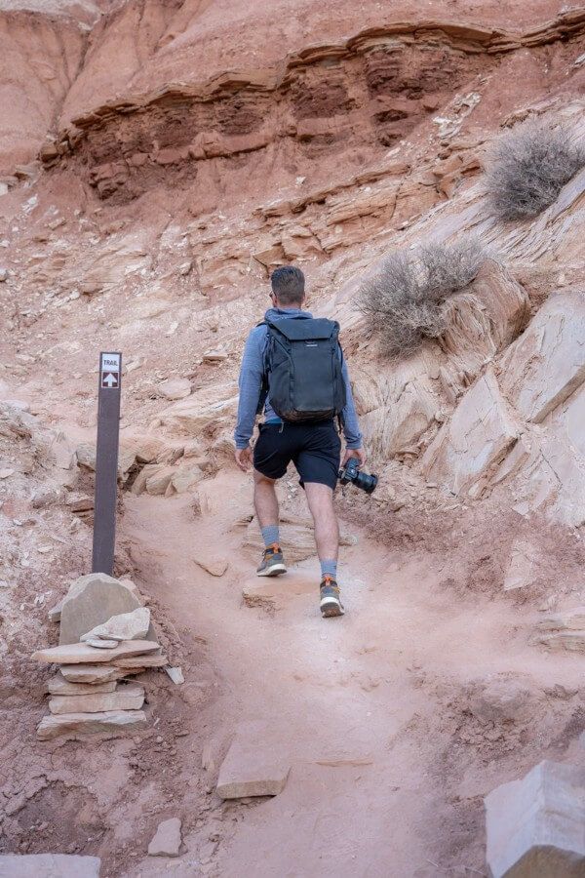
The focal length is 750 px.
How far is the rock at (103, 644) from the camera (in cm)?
347.1
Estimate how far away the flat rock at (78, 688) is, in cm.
338.9
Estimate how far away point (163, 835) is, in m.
2.750
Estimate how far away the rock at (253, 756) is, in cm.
296.1
